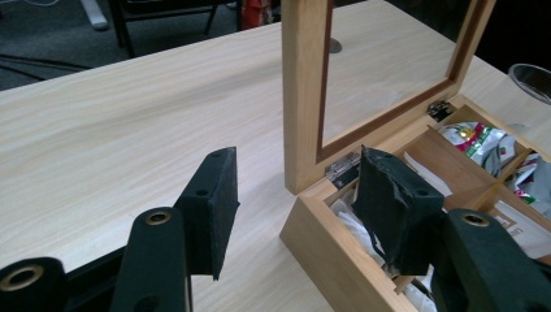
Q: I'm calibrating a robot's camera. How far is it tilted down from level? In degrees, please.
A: 52
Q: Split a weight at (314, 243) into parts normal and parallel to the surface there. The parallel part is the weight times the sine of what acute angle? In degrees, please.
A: 90
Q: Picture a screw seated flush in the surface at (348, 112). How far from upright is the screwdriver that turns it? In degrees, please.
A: 70
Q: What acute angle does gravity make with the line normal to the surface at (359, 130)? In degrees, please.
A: 25
